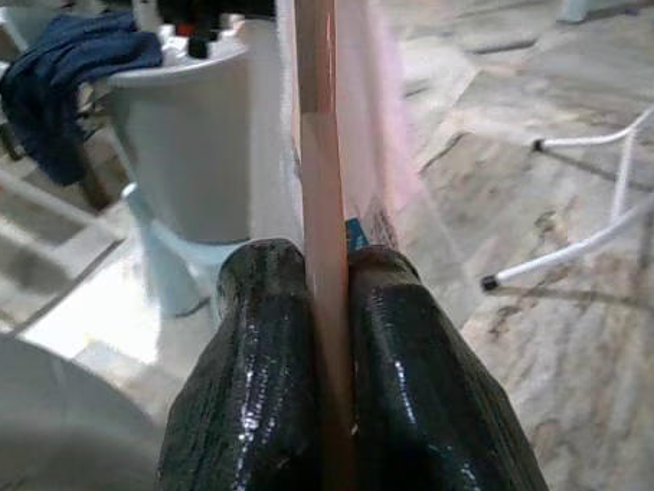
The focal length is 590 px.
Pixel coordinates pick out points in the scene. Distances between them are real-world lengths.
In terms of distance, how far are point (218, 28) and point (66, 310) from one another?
0.988m

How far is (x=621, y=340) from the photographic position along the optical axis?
3.355 ft

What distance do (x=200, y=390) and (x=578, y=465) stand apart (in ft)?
3.138

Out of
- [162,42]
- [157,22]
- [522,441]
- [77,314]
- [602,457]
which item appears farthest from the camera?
[77,314]

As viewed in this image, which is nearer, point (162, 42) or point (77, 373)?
point (77, 373)

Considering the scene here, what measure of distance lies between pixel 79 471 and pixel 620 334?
3.011ft

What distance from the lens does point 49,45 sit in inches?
26.81

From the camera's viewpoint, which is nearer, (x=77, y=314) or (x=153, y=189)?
(x=153, y=189)

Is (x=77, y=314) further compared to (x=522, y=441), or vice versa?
(x=77, y=314)

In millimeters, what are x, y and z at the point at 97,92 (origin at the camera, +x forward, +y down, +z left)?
(686, -180, 271)

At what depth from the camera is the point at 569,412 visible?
93.5cm

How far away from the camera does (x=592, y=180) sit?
4.361 ft

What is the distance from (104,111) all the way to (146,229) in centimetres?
33.5

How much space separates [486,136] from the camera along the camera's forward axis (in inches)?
58.38

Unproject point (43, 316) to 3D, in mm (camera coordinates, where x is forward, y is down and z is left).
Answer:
(1183, 144, 580)

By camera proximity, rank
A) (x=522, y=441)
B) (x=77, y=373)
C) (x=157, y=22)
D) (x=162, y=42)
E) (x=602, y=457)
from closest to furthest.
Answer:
1. (x=522, y=441)
2. (x=157, y=22)
3. (x=77, y=373)
4. (x=162, y=42)
5. (x=602, y=457)

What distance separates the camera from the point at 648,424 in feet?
2.992

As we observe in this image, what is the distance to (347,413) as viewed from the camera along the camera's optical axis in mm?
67

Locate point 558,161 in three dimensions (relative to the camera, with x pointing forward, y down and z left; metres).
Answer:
(1.385, -0.195, -0.539)

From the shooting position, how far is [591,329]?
3.429 ft

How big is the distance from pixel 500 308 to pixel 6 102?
33.93 inches

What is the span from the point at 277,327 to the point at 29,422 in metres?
0.383

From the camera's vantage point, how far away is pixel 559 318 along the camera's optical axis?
1.067m
